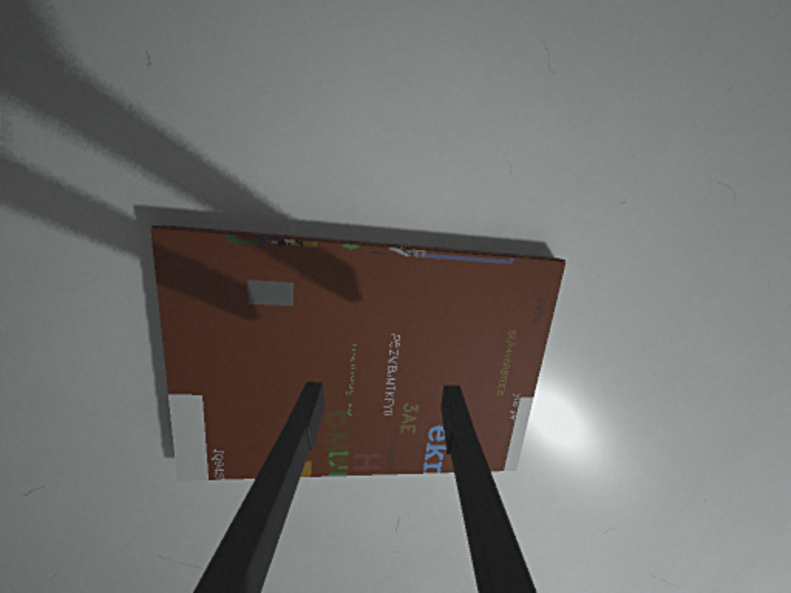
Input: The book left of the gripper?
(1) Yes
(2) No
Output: (1)
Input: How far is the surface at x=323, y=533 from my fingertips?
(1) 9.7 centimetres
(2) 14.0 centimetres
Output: (2)
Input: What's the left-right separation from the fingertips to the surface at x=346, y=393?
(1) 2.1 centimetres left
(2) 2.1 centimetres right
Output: (1)
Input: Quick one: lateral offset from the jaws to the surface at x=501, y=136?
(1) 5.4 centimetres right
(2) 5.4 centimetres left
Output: (1)
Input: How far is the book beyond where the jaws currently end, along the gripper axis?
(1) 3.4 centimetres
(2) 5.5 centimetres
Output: (1)
